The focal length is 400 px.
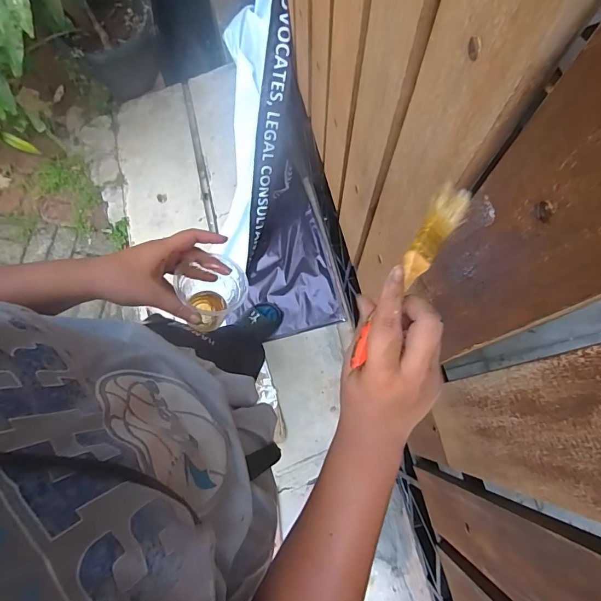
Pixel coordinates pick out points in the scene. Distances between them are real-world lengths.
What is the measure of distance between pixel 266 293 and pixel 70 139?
50.13 inches

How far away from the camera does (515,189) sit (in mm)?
331

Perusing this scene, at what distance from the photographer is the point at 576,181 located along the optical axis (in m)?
0.268

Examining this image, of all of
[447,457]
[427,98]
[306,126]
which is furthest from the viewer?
[306,126]

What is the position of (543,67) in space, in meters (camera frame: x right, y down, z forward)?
(0.174, -0.167, 0.286)

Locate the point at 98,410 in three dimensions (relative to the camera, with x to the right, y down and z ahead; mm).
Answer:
(-132, 72, 262)

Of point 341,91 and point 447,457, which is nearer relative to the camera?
point 447,457

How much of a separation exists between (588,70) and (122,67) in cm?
189.6

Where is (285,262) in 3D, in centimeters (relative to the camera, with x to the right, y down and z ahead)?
(-5.8, -14.6, 153.2)

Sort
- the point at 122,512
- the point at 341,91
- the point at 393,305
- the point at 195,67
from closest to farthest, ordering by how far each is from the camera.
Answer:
the point at 122,512 < the point at 393,305 < the point at 341,91 < the point at 195,67

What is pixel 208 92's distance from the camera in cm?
178.7

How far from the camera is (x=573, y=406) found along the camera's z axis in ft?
1.056

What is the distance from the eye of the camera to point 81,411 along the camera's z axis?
24.7 cm

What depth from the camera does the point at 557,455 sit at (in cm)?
36.0

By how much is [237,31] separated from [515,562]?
1631 millimetres

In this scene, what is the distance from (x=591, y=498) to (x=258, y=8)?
4.725 ft

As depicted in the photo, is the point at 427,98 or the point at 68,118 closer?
the point at 427,98

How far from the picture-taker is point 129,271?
1.465ft

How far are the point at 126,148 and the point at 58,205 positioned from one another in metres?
0.398

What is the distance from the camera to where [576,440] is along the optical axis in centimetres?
33.0

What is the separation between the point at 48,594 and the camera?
0.527 ft

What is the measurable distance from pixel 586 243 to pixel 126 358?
0.367 m

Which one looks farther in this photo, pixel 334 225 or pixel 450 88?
pixel 334 225
